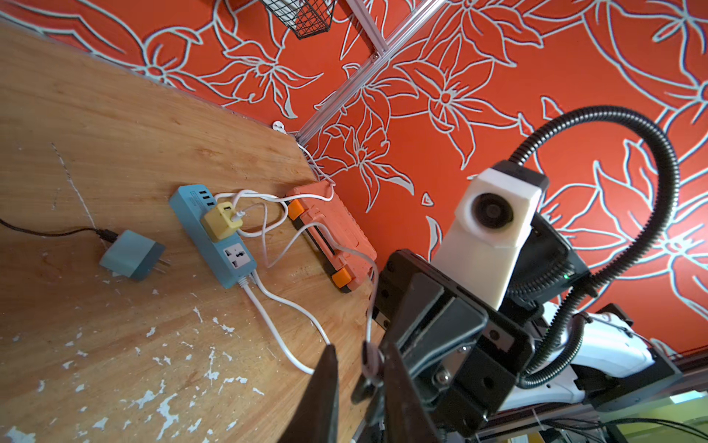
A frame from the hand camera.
Input: Can you estimate how wide the yellow charger actually is, in cm?
Output: 5.1 centimeters
Input: Of the blue power strip and the grey adapter, which has the smaller depth?
Output: the grey adapter
Input: What's the camera depth reading for the yellow charger, in cm?
Output: 35.5 centimeters
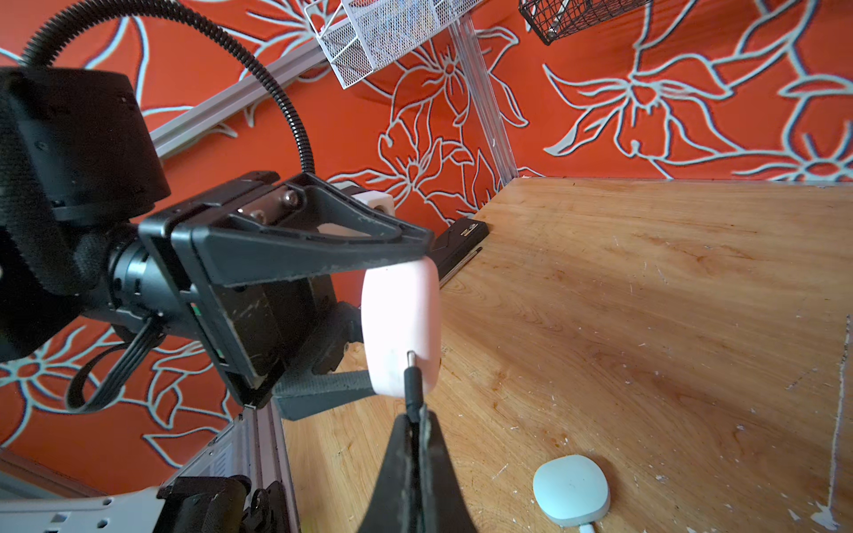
Input: Can you estimate how wide the pale pink headset case actually is, in cm?
Output: 3.0 centimeters
Input: What's the camera depth reading for the black charging plug, in cm?
Output: 10.2 centimeters
